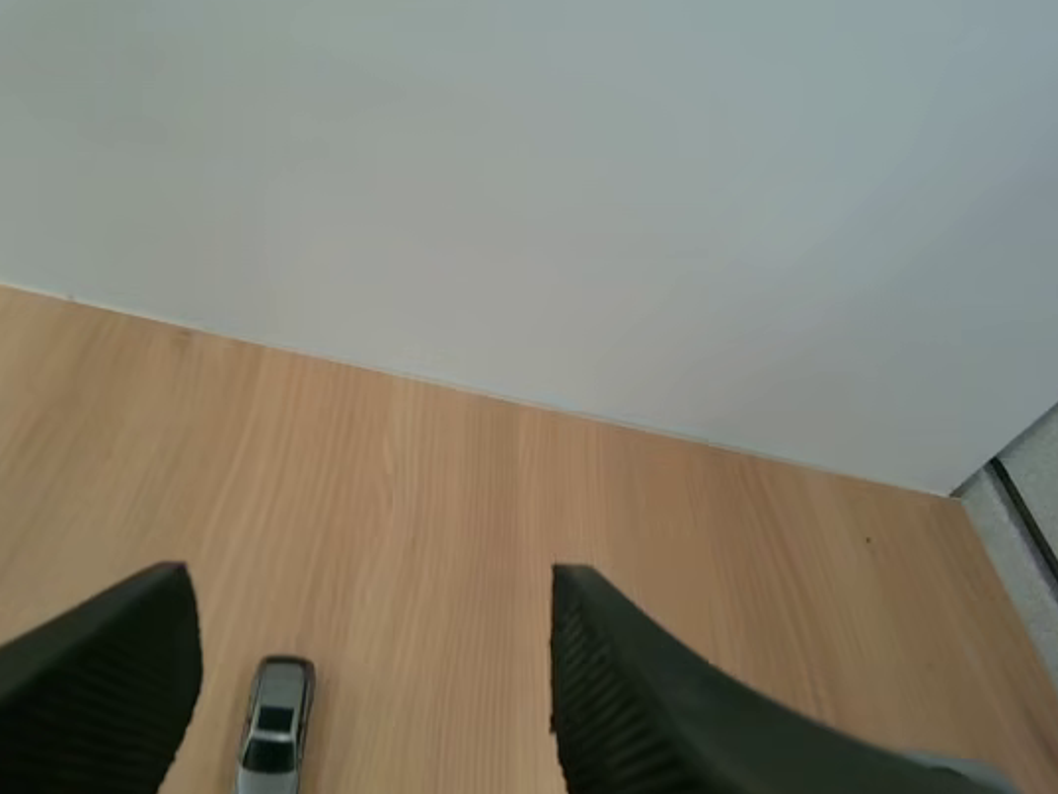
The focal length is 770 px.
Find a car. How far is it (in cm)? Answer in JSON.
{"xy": [283, 694], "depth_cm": 31.7}
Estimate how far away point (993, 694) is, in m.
0.437
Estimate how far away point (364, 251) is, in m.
0.426
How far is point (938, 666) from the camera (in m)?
0.440
